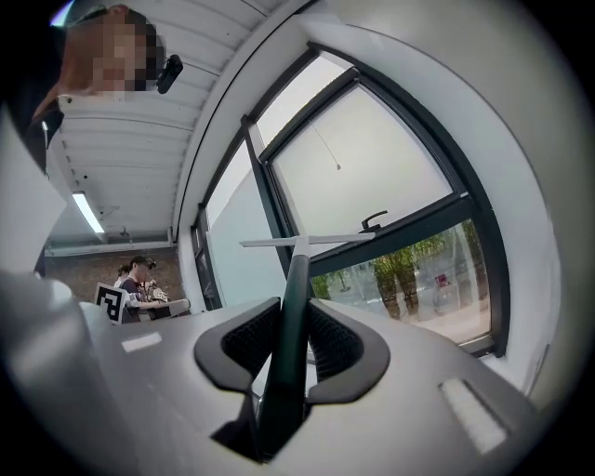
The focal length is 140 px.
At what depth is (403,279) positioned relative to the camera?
0.54m

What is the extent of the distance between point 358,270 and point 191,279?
288.8 cm

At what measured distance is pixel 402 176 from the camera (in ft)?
1.64

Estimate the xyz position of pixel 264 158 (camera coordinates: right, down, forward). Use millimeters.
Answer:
(-237, -520, 898)

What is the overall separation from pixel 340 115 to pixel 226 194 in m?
1.45

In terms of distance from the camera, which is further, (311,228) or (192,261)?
(192,261)

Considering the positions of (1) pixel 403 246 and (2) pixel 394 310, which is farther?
(2) pixel 394 310

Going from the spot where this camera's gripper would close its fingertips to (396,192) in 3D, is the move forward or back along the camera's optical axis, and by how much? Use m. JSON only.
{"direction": "forward", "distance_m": 0.416}

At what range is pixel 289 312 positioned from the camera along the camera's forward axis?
9.7cm

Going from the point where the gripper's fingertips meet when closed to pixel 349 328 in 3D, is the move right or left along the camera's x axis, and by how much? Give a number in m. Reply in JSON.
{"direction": "right", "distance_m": 0.032}

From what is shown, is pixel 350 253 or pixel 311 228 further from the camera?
pixel 311 228

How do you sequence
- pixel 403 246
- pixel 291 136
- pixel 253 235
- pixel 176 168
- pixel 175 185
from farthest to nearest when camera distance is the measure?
pixel 175 185, pixel 176 168, pixel 253 235, pixel 291 136, pixel 403 246

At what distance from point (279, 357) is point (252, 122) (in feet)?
5.26

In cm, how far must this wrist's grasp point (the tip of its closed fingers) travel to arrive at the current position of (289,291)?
0.7

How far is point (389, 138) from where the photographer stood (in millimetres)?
510

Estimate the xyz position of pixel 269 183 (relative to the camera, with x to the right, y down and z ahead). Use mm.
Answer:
(-196, -332, 899)

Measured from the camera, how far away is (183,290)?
270.3 cm

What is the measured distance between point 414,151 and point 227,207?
5.467 feet

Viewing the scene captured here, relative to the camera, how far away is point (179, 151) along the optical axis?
1.34 meters

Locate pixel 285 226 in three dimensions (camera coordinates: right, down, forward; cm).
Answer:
(-7.5, -4.2, 82.0)

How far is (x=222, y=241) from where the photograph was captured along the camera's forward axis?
161.6 cm

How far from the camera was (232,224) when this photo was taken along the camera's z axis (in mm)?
1405

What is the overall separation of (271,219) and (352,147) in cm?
61.1

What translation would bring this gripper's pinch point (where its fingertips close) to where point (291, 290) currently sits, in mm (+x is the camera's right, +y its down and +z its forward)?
(1, -7, 3)

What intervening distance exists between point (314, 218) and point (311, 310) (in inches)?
28.19

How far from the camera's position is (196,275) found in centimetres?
232.1

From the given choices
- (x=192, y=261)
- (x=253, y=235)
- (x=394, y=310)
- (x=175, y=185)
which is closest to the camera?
(x=394, y=310)
